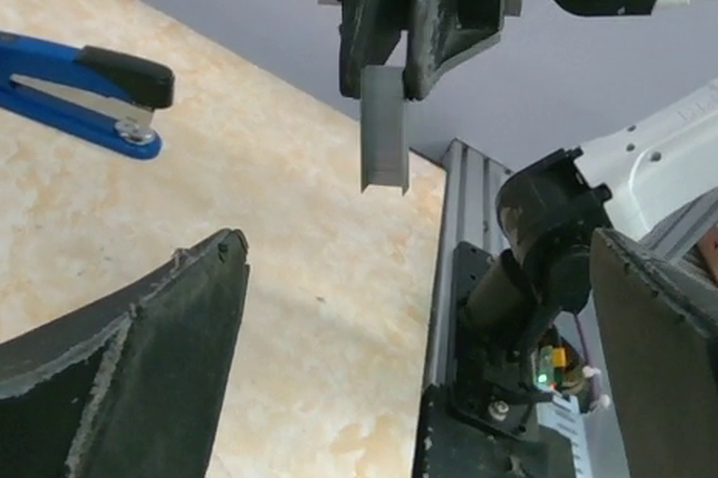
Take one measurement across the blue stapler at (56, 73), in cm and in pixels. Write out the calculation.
Real size ≈ 5.6 cm
Edges: (41, 122), (65, 45)
Apparent size = sqrt((65 - 41)^2 + (122 - 45)^2) = 81 px
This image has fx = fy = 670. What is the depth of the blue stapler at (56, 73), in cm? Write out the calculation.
Distance = focal length * real size / apparent size = 670 * 5.6 / 81 = 46.3 cm
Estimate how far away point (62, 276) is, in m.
0.370
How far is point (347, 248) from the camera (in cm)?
53.0
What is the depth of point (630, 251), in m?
0.126
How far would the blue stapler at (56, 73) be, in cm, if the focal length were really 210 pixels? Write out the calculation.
Distance = focal length * real size / apparent size = 210 * 5.6 / 81 = 14.5 cm
